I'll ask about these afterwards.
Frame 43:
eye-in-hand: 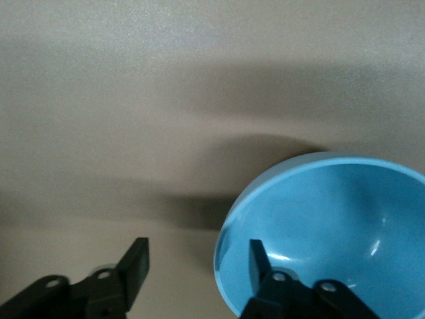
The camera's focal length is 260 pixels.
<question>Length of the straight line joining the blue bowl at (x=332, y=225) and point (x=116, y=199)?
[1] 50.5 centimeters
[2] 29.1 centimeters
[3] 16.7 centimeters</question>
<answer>3</answer>
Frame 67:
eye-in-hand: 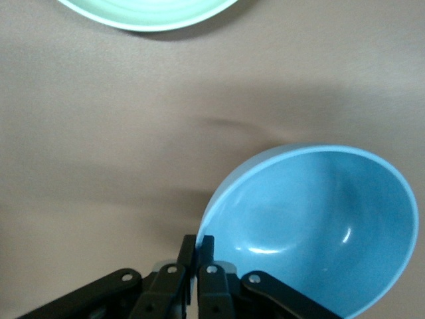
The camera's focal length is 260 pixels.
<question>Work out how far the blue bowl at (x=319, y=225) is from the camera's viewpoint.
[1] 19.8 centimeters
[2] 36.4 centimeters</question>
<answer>1</answer>
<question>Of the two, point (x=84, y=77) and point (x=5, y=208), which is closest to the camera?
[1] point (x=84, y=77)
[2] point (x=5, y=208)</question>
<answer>1</answer>
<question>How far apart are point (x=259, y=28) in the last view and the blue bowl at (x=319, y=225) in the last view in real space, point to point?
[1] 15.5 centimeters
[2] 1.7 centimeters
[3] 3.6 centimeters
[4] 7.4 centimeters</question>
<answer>1</answer>
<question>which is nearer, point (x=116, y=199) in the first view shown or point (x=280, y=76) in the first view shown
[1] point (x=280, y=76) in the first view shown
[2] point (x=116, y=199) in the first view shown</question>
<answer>1</answer>
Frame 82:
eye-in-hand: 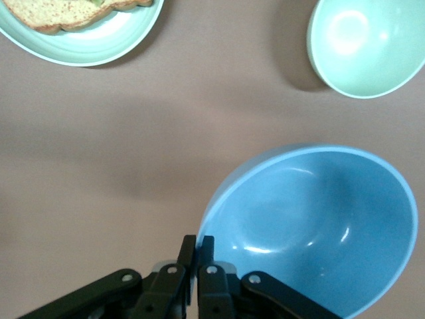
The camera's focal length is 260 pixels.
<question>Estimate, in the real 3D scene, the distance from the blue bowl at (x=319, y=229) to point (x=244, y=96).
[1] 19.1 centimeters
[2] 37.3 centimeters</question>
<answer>1</answer>
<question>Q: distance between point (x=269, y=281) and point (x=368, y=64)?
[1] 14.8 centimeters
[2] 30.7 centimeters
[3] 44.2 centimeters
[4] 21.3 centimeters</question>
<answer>2</answer>
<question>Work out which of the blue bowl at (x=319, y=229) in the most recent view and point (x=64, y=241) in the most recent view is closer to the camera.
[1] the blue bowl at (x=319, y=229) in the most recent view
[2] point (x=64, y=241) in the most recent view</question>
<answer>1</answer>
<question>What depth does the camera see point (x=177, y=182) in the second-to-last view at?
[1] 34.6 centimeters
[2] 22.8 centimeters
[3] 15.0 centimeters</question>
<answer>2</answer>
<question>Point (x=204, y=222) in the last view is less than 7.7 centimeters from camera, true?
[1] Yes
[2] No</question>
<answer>2</answer>
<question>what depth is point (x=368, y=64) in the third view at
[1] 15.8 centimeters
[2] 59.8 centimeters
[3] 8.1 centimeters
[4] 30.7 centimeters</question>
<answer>4</answer>
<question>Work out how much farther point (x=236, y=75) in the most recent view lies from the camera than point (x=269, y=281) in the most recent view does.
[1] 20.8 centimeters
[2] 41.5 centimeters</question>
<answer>1</answer>
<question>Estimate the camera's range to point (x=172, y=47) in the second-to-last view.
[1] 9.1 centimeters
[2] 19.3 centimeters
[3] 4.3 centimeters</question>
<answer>2</answer>
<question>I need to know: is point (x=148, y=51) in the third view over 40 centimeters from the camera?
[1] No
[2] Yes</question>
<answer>1</answer>
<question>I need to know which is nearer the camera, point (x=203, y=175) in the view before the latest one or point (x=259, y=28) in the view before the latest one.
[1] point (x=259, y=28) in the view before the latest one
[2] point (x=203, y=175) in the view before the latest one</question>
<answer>1</answer>
